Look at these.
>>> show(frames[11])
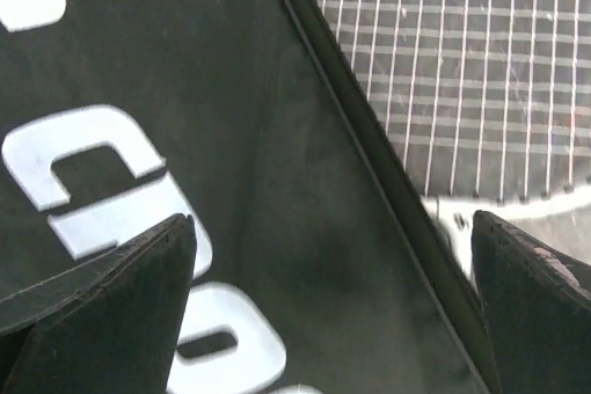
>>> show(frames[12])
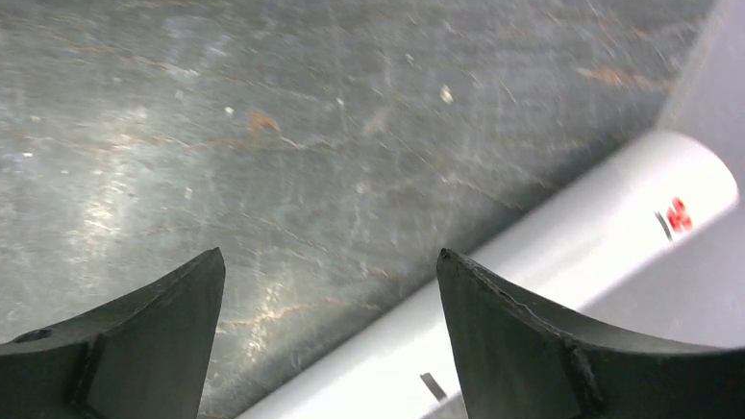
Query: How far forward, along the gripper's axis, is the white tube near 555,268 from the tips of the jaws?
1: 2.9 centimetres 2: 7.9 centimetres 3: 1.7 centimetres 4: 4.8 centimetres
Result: 4
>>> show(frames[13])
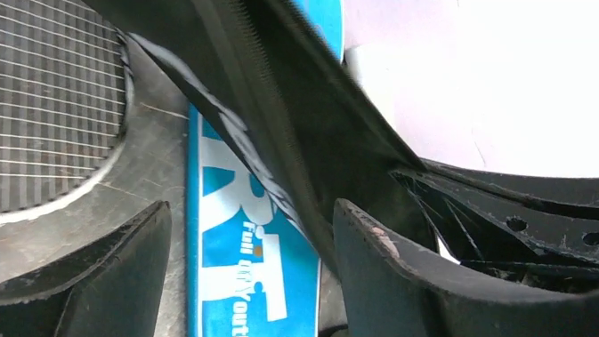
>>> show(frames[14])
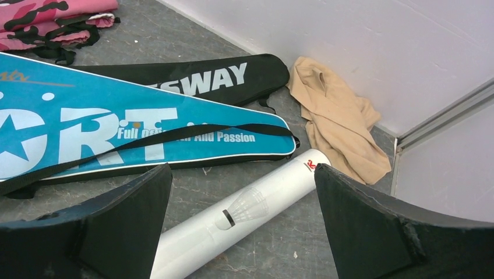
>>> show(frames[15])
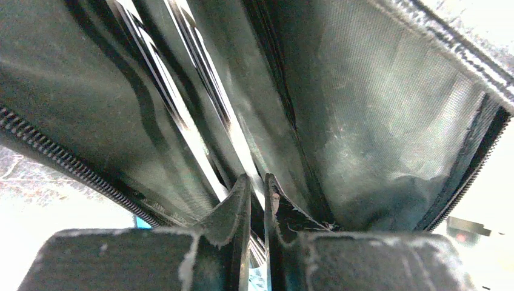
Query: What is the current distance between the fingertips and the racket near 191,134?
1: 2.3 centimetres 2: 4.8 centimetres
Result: 2
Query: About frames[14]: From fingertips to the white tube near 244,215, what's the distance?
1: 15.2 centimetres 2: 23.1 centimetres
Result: 2
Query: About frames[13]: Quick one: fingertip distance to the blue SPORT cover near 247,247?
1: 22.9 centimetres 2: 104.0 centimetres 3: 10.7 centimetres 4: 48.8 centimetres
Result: 1
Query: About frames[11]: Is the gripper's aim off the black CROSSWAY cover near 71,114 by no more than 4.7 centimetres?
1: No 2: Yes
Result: 1
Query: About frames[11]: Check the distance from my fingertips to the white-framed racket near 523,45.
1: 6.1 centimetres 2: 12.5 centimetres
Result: 2
